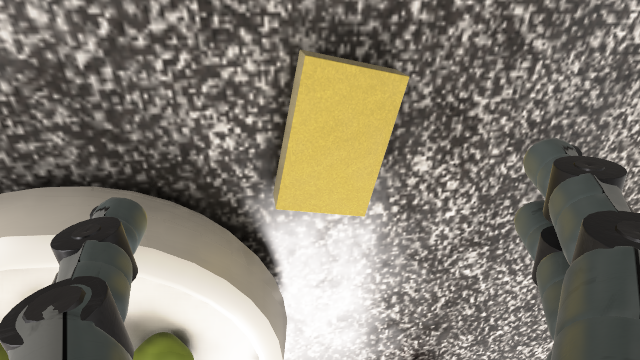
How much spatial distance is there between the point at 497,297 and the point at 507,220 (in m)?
0.137

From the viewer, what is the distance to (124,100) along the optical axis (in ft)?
0.955

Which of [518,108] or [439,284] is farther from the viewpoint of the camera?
[439,284]

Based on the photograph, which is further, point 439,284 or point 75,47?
point 439,284

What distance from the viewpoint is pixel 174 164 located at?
324mm

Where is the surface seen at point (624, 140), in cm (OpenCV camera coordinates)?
(35.4, -4.6, 41.6)

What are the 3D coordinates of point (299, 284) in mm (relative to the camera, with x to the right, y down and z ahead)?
(-24, 124, 422)

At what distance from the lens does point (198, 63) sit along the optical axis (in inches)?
11.37

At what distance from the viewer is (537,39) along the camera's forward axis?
0.336 meters

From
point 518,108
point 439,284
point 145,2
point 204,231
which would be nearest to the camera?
point 145,2

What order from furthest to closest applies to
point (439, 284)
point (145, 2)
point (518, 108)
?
point (439, 284) > point (518, 108) > point (145, 2)

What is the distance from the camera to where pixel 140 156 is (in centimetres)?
31.5

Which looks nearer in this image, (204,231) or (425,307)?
(204,231)

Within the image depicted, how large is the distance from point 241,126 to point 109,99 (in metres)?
0.106

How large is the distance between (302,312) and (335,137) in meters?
0.246

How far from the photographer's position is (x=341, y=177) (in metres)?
0.330

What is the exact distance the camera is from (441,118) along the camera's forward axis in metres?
0.355

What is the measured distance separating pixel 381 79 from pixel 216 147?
0.157 meters

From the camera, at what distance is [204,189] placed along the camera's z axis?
34.2 cm

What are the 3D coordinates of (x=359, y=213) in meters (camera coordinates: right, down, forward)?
(0.039, 0.033, 0.353)

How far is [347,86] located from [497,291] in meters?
0.386

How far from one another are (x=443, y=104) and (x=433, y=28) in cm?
7.2

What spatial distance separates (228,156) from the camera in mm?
331
